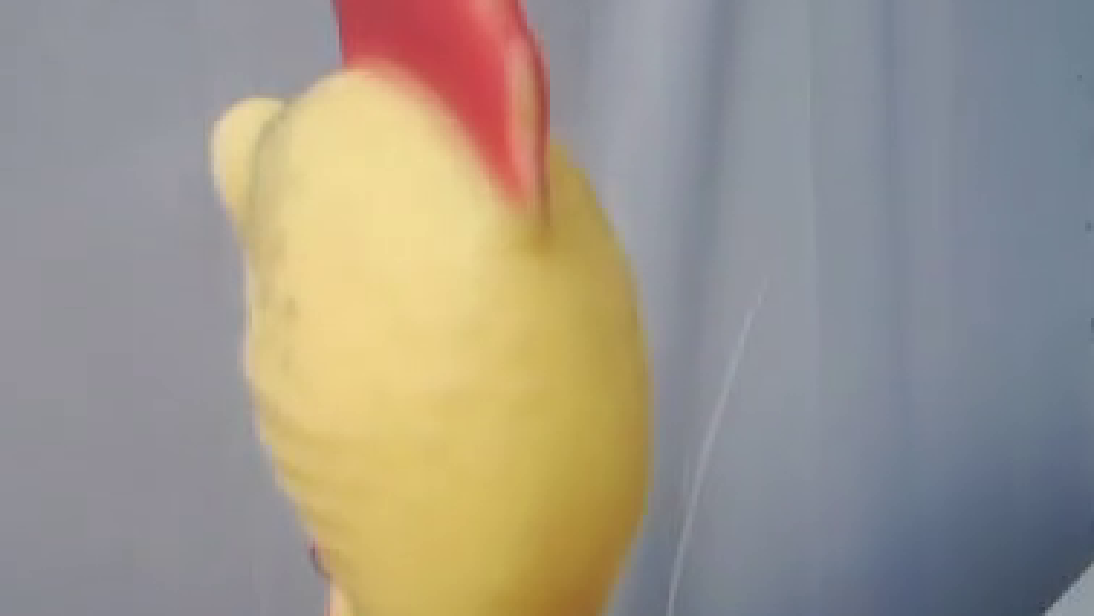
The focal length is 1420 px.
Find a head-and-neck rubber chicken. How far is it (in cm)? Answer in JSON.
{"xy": [447, 368], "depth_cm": 9.7}
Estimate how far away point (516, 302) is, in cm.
9.7
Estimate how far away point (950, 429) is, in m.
1.128
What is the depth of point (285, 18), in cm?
53.8
